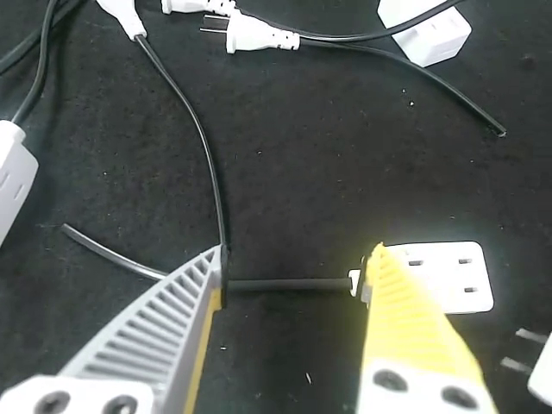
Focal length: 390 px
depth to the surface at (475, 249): 16.8 cm.
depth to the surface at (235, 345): 16.1 cm.
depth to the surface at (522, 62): 23.4 cm.
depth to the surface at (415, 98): 21.6 cm.
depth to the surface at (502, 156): 20.9 cm.
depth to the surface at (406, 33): 21.6 cm.
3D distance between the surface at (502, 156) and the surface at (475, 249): 7.0 cm.
